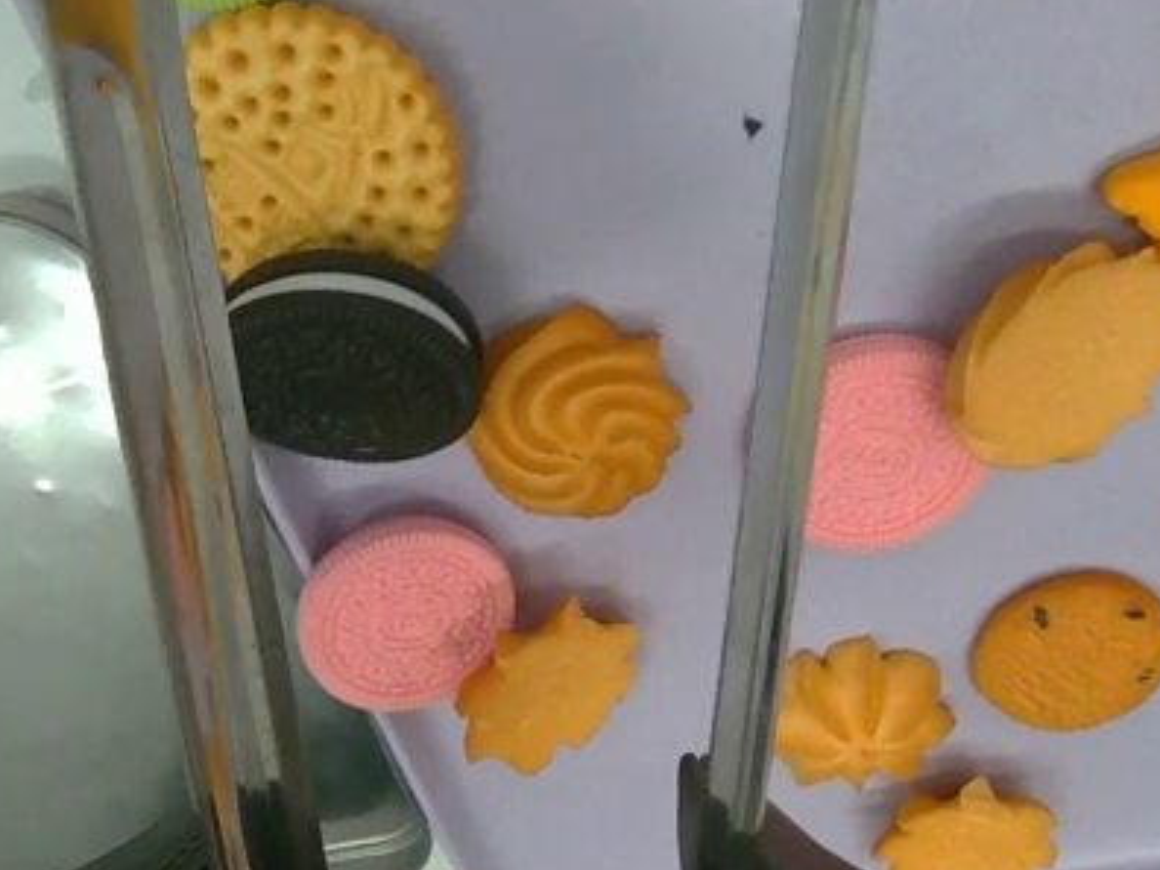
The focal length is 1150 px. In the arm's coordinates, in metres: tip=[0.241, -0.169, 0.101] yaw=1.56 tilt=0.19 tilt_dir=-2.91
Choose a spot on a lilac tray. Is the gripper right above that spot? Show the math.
Lilac tray: at (1070, 16)
Where the gripper would land: (521, 468)
Error right in the picture ~ 0.081 m
Error up in the picture ~ 0.075 m
Picture right, in the arm's axes = (cos(yaw), sin(yaw)) = (cos(1.56), sin(1.56)) = (0.011, 1.000)
Picture up, in the arm's axes = (-sin(yaw), cos(yaw)) = (-1.000, 0.011)
Move = error right * picture right + error up * picture up = 0.081 * (0.011, 1.000) + 0.075 * (-1.000, 0.011) = (-0.074, 0.082) m
New position = tip + move = (0.241, -0.169) + (-0.074, 0.082) = (0.167, -0.087) m
Length of the move = sqrt((-0.074)**2 + 0.082**2) = 0.110 m
Lined up (within 0.02 m)? 0.110 >= 0.02, so no
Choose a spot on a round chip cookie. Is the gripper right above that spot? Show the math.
Round chip cookie: at (1076, 648)
Where the gripper would land: (521, 468)
Error right in the picture ~ 0.115 m
Error up in the picture ~ -0.045 m
Picture right, in the arm's axes = (cos(yaw), sin(yaw)) = (cos(1.56), sin(1.56)) = (0.011, 1.000)
Picture up, in the arm's axes = (-sin(yaw), cos(yaw)) = (-1.000, 0.011)
Move = error right * picture right + error up * picture up = 0.115 * (0.011, 1.000) + (-0.045) * (-1.000, 0.011) = (0.046, 0.115) m
New position = tip + move = (0.241, -0.169) + (0.046, 0.115) = (0.287, -0.054) m
Length of the move = sqrt(0.046**2 + 0.115**2) = 0.124 m
Lined up (within 0.02 m)? 0.124 >= 0.02, so no
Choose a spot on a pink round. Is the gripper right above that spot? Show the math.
Pink round: at (405, 604)
Where the gripper would land: (521, 468)
Error right in the picture ~ -0.023 m
Error up in the picture ~ -0.032 m
Picture right, in the arm's axes = (cos(yaw), sin(yaw)) = (cos(1.56), sin(1.56)) = (0.011, 1.000)
Picture up, in the arm's axes = (-sin(yaw), cos(yaw)) = (-1.000, 0.011)
Move = error right * picture right + error up * picture up = -0.023 * (0.011, 1.000) + (-0.032) * (-1.000, 0.011) = (0.032, -0.023) m
New position = tip + move = (0.241, -0.169) + (0.032, -0.023) = (0.273, -0.192) m
Length of the move = sqrt(0.032**2 + (-0.023)**2) = 0.039 m
Lined up (within 0.02 m)? 0.039 >= 0.02, so no
